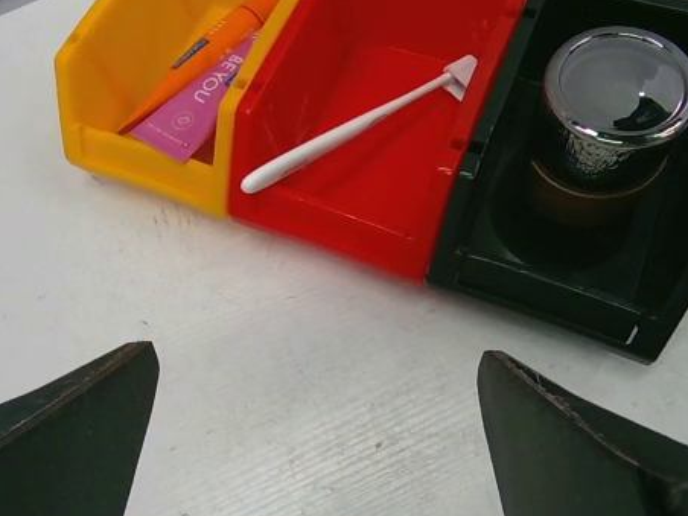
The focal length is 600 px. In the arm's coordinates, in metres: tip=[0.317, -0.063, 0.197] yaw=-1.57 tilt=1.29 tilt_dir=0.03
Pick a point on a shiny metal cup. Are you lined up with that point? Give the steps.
Shiny metal cup: pixel (623, 89)
Where the gripper would land, going straight down: (369, 461)
Gap right in the picture ~ 0.119 m
Gap up in the picture ~ 0.138 m
Picture right, in the arm's axes = (cos(yaw), sin(yaw)) = (cos(-1.57), sin(-1.57)) = (0.001, -1.000)
Picture up, in the arm's axes = (-sin(yaw), cos(yaw)) = (1.000, 0.001)
Move = gap right * picture right + gap up * picture up = 0.119 * (0.001, -1.000) + 0.138 * (1.000, 0.001) = (0.138, -0.119) m
Target = tip + move = (0.317, -0.063) + (0.138, -0.119) = (0.455, -0.182) m
Length of the move = sqrt(0.138**2 + (-0.119)**2) = 0.182 m
Lined up (within 0.02 m)? 0.182 >= 0.02, so no
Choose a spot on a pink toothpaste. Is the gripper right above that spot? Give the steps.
Pink toothpaste: pixel (180, 125)
Where the gripper would land, going straight down: (369, 461)
Gap right in the picture ~ -0.107 m
Gap up in the picture ~ 0.189 m
Picture right, in the arm's axes = (cos(yaw), sin(yaw)) = (cos(-1.57), sin(-1.57)) = (0.001, -1.000)
Picture up, in the arm's axes = (-sin(yaw), cos(yaw)) = (1.000, 0.001)
Move = gap right * picture right + gap up * picture up = -0.107 * (0.001, -1.000) + 0.189 * (1.000, 0.001) = (0.189, 0.107) m
Target = tip + move = (0.317, -0.063) + (0.189, 0.107) = (0.506, 0.044) m
Length of the move = sqrt(0.189**2 + 0.107**2) = 0.217 m
Lined up (within 0.02 m)? 0.217 >= 0.02, so no
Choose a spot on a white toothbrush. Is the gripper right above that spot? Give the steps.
White toothbrush: pixel (457, 73)
Where the gripper would land, going straight down: (369, 461)
Gap right in the picture ~ 0.061 m
Gap up in the picture ~ 0.236 m
Picture right, in the arm's axes = (cos(yaw), sin(yaw)) = (cos(-1.57), sin(-1.57)) = (0.001, -1.000)
Picture up, in the arm's axes = (-sin(yaw), cos(yaw)) = (1.000, 0.001)
Move = gap right * picture right + gap up * picture up = 0.061 * (0.001, -1.000) + 0.236 * (1.000, 0.001) = (0.236, -0.061) m
Target = tip + move = (0.317, -0.063) + (0.236, -0.061) = (0.553, -0.124) m
Length of the move = sqrt(0.236**2 + (-0.061)**2) = 0.244 m
Lined up (within 0.02 m)? 0.244 >= 0.02, so no
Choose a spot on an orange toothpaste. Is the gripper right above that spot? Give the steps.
Orange toothpaste: pixel (248, 19)
Where the gripper would land, going straight down: (369, 461)
Gap right in the picture ~ -0.073 m
Gap up in the picture ~ 0.279 m
Picture right, in the arm's axes = (cos(yaw), sin(yaw)) = (cos(-1.57), sin(-1.57)) = (0.001, -1.000)
Picture up, in the arm's axes = (-sin(yaw), cos(yaw)) = (1.000, 0.001)
Move = gap right * picture right + gap up * picture up = -0.073 * (0.001, -1.000) + 0.279 * (1.000, 0.001) = (0.279, 0.073) m
Target = tip + move = (0.317, -0.063) + (0.279, 0.073) = (0.596, 0.010) m
Length of the move = sqrt(0.279**2 + 0.073**2) = 0.288 m
Lined up (within 0.02 m)? 0.288 >= 0.02, so no
